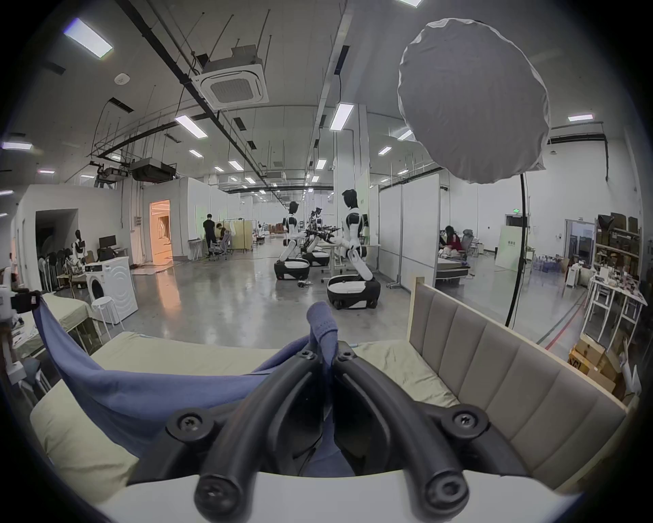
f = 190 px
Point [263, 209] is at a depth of 7.72 meters.
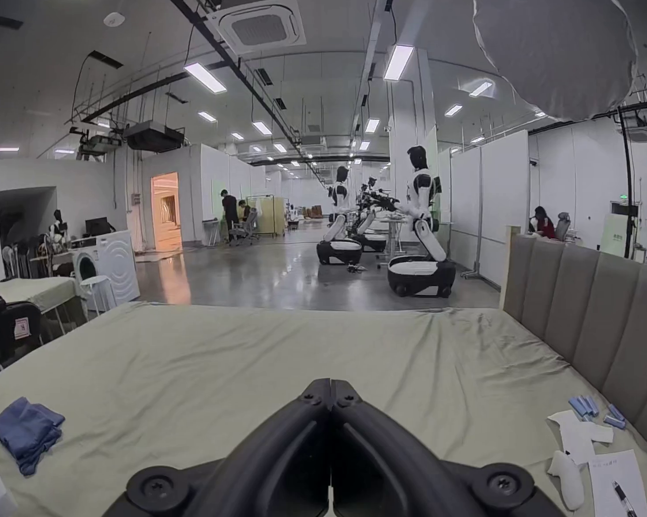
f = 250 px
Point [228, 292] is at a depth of 2.84 meters.
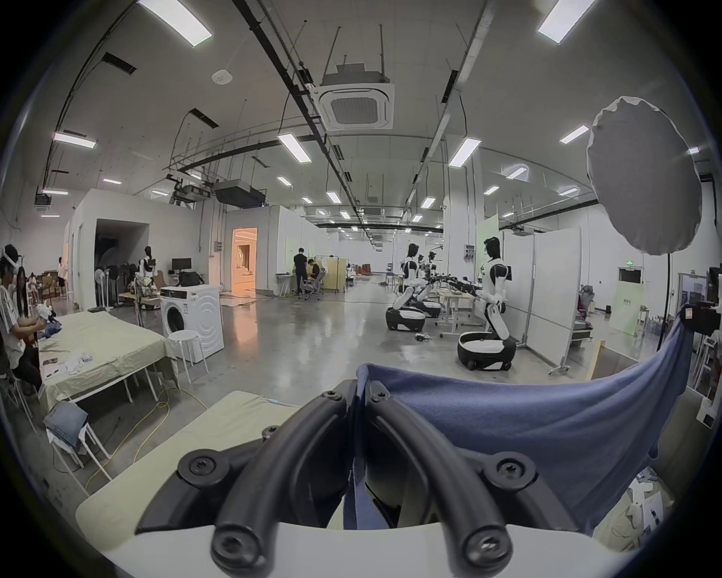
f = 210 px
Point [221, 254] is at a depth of 6.65 meters.
